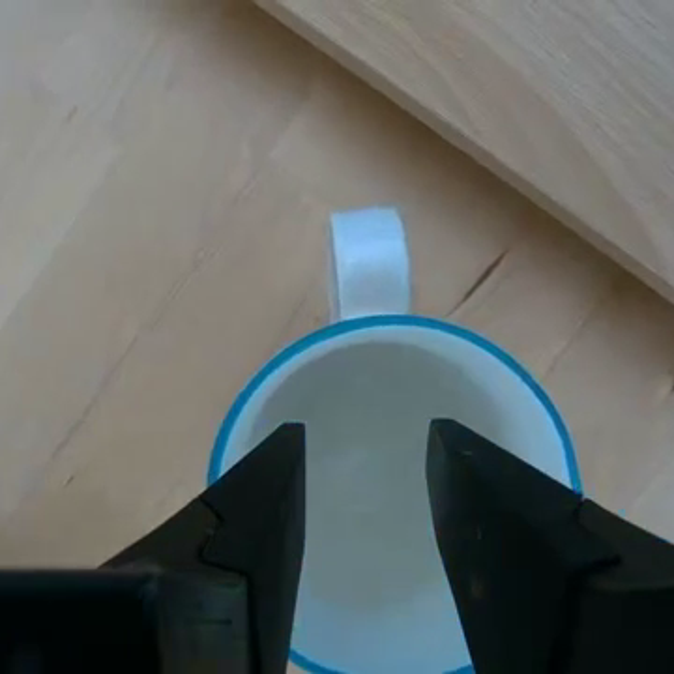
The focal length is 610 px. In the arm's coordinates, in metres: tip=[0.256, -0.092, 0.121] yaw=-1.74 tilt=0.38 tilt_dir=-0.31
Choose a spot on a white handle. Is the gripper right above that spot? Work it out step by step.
White handle: at (373, 291)
Going straight down, the gripper lands at: (335, 431)
Gap right in the image ≈ 0.010 m
Gap up in the image ≈ 0.033 m
Image right, in the arm's axes = (cos(yaw), sin(yaw)) = (cos(-1.74), sin(-1.74)) = (-0.168, -0.986)
Image up, in the arm's axes = (-sin(yaw), cos(yaw)) = (0.986, -0.168)
Move = gap right × image right + gap up × image up = 0.010 × (-0.168, -0.986) + 0.033 × (0.986, -0.168) = (0.031, -0.015) m
Goal = tip + move = (0.256, -0.092) + (0.031, -0.015) = (0.287, -0.107) m
Length of the move = √(0.031² + (-0.015)²) = 0.034 m
Lined up (within 0.02 m)? 0.034 ≥ 0.02, so no
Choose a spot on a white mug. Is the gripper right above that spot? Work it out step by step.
White mug: at (390, 371)
Going straight down, the gripper lands at: (335, 431)
Gap right in the image ≈ 0.012 m
Gap up in the image ≈ 0.013 m
Image right, in the arm's axes = (cos(yaw), sin(yaw)) = (cos(-1.74), sin(-1.74)) = (-0.168, -0.986)
Image up, in the arm's axes = (-sin(yaw), cos(yaw)) = (0.986, -0.168)
Move = gap right × image right + gap up × image up = 0.012 × (-0.168, -0.986) + 0.013 × (0.986, -0.168) = (0.011, -0.014) m
Goal = tip + move = (0.256, -0.092) + (0.011, -0.014) = (0.267, -0.106) m
Length of the move = √(0.011² + (-0.014)²) = 0.018 m
Lined up (within 0.02 m)? 0.018 < 0.02, so yes
